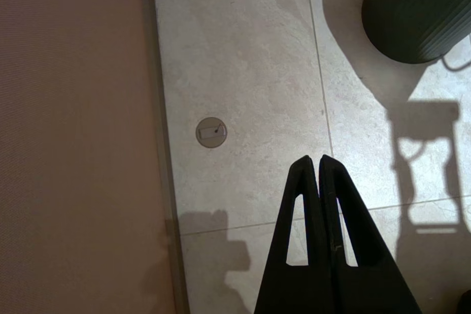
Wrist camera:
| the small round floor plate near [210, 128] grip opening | 6 cm |
